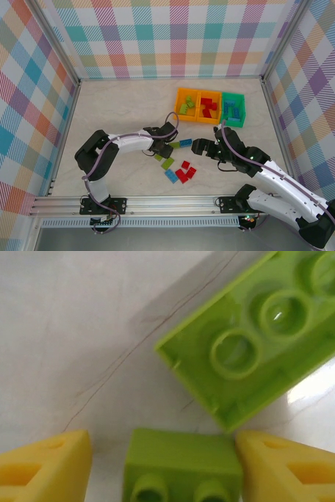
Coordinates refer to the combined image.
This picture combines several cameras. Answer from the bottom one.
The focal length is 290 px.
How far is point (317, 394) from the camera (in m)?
0.089
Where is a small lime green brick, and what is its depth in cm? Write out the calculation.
Position in the image: (183, 471)
Endpoints: (124, 470), (242, 470)
Size in the image = 242 - 124 = 118 px
Real size ≈ 3.1 cm
Distance = focal length * real size / size in the image = 290 * 3.1 / 118 = 7.6 cm
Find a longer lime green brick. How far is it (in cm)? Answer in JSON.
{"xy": [274, 316], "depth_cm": 7.7}
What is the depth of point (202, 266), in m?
0.084
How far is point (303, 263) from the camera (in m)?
0.075
